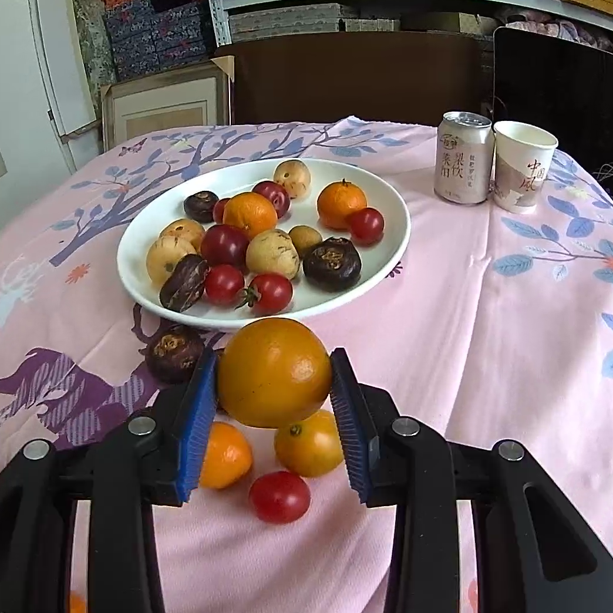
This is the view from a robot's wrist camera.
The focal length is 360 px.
Swinging the camera right or left: which one points it more away from the drink can @ [467, 141]?
left
Would the paper cup @ [525, 148] have to move leftward in the image to sit directly above or below the orange @ [274, 369]?
yes
To keep the paper cup @ [525, 148] from colliding with the red tomato @ [280, 498], which sideways direction in the image should it not be moved, left or right?
left
Were the two exactly the same model, which would appear bigger in this gripper's view, the paper cup @ [525, 148] or the orange @ [274, 369]?
the orange
If you widened the canvas to add room next to the drink can @ [467, 141] on the side away from the red tomato @ [280, 498], which edge would you extend, right or left?
right
Suppose a radar at the camera lens pinged once. Would the echo off the paper cup @ [525, 148] arrive after the echo off the red tomato @ [280, 498]?
yes
